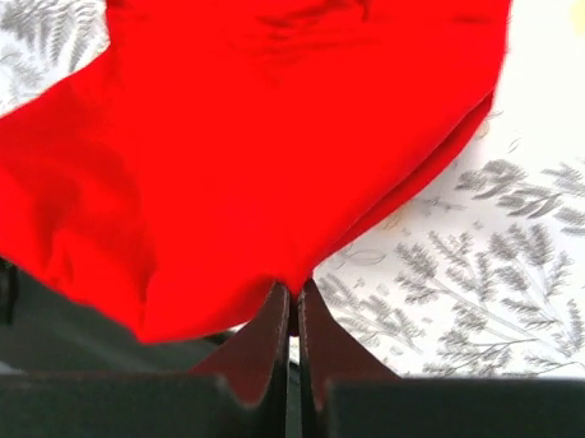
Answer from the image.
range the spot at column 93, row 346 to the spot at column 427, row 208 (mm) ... 289
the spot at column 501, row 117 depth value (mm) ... 241
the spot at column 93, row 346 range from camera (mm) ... 401
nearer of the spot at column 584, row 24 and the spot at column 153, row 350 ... spot at column 584, row 24
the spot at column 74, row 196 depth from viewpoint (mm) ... 241
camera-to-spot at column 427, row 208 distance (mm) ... 265
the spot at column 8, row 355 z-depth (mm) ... 456
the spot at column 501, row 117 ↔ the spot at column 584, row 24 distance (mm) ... 52
